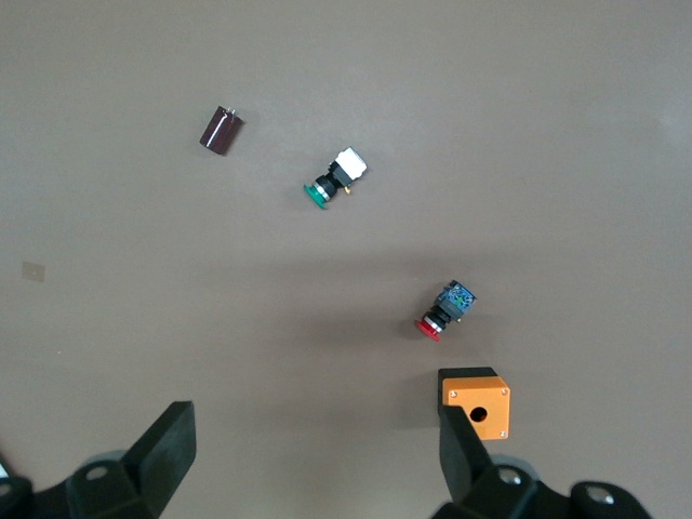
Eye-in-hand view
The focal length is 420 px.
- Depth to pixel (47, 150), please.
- 52.6 cm
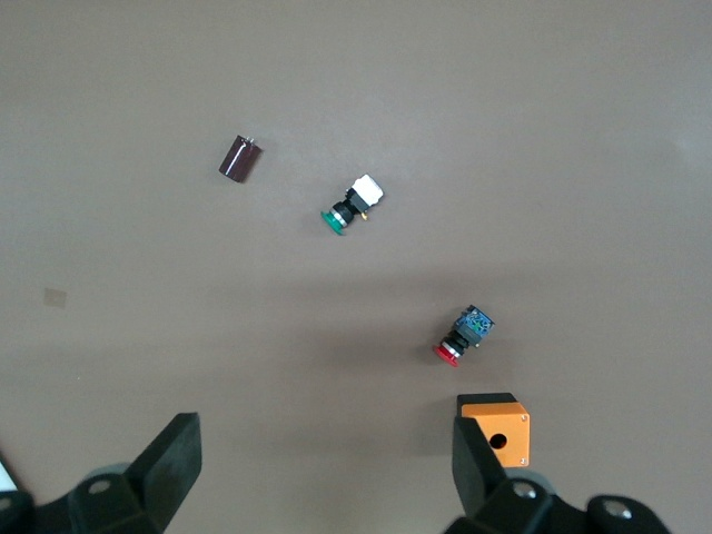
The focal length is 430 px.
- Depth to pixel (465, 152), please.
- 54.1 cm
